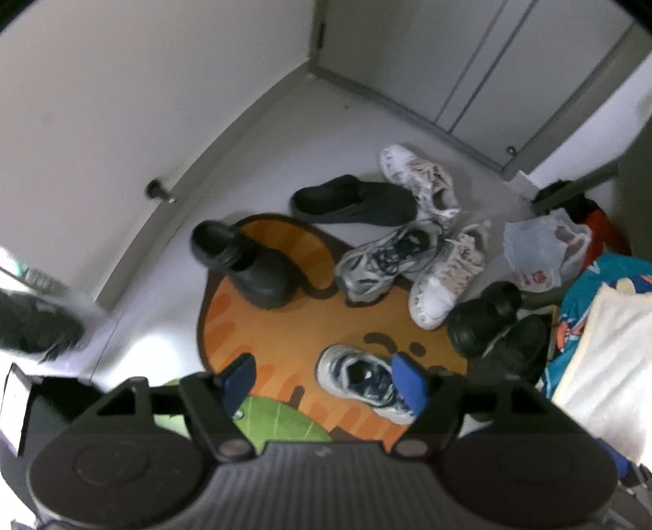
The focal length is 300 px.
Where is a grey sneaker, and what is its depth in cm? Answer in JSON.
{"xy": [347, 372], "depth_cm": 49.6}
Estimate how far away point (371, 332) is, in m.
0.63
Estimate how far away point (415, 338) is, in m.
0.64
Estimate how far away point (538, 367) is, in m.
0.55
